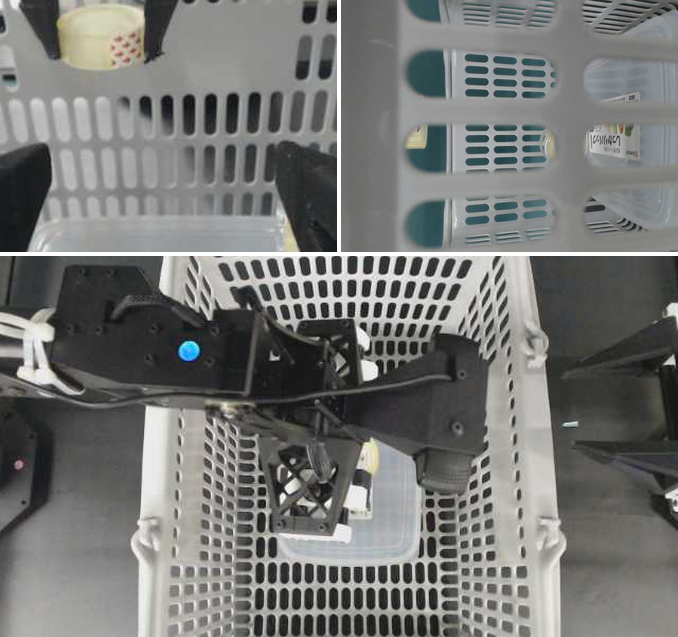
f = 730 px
Question: I want to know how far point column 207, row 107 is from the camera. Tell me briefly.
Answer: Looking through the camera, point column 207, row 107 is about 38.2 cm away.

Question: I want to know how far the tape at column 99, row 36 is from the camera. Tell me briefly.
Answer: Looking through the camera, the tape at column 99, row 36 is about 26.2 cm away.

Question: I want to know how far point column 210, row 154 is from the camera. Tell me briefly.
Answer: Looking through the camera, point column 210, row 154 is about 39.7 cm away.

Question: I want to know how far point column 104, row 176 is from the camera. Tell me briefly.
Answer: Looking through the camera, point column 104, row 176 is about 42.1 cm away.

Question: I want to know how far point column 300, row 126 is from the camera. Tell me briefly.
Answer: Looking through the camera, point column 300, row 126 is about 39.5 cm away.

Question: I want to know how far point column 72, row 240 is from the camera. Tell me briefly.
Answer: Looking through the camera, point column 72, row 240 is about 42.2 cm away.

